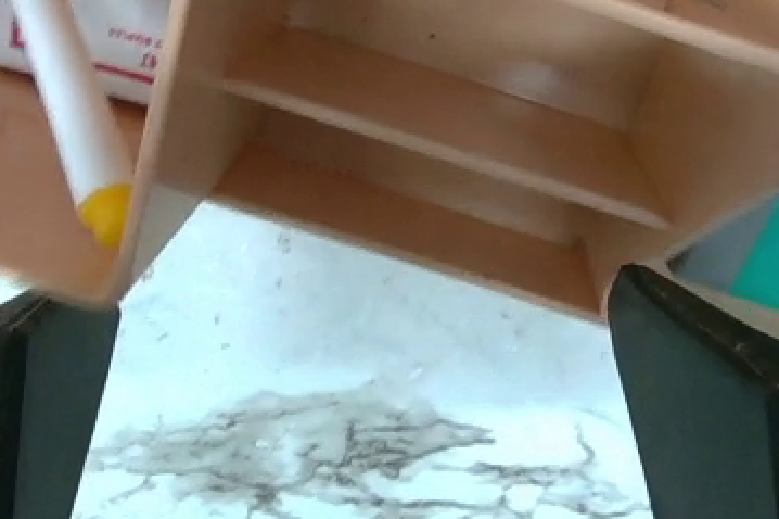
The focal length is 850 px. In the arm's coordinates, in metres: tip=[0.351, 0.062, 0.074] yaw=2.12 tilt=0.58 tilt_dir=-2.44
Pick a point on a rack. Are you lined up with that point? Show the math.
Rack: pixel (409, 61)
Where the gripper would land: (374, 243)
Offset right in the picture ≈ 0.004 m
Offset up in the picture ≈ 0.032 m
Picture right, in the arm's axes = (cos(yaw), sin(yaw)) = (cos(2.12), sin(2.12)) = (-0.522, 0.853)
Picture up, in the arm's axes = (-sin(yaw), cos(yaw)) = (-0.853, -0.522)
Move = offset right × picture right + offset up × picture up = 0.004 × (-0.522, 0.853) + 0.032 × (-0.853, -0.522) = (-0.029, -0.013) m
New position = tip + move = (0.351, 0.062) + (-0.029, -0.013) = (0.322, 0.049) m
Length of the move = √((-0.029)² + (-0.013)²) = 0.032 m
Lined up (within 0.02 m)? 0.032 ≥ 0.02, so no
